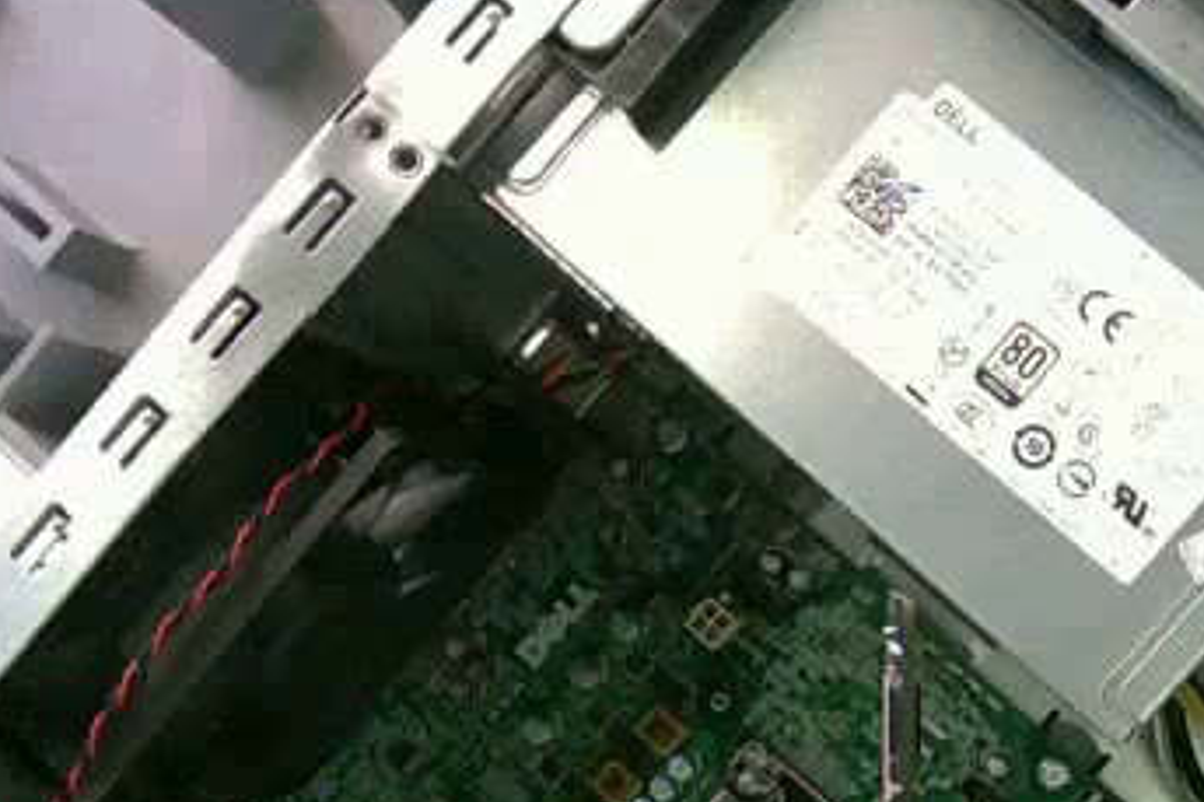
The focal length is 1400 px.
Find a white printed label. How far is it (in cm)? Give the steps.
Location: (1051, 344)
Opposite edges: (938, 430), (1116, 218)
Apparent size = sqrt((1116 - 938)**2 + (430 - 218)**2) = 277 px
Real size ~ 4.3 cm
Depth = focal length * real size / apparent size = 1400 * 4.3 / 277 = 21.7 cm
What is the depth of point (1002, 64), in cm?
21.9
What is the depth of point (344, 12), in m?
0.362
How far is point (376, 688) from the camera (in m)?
0.353
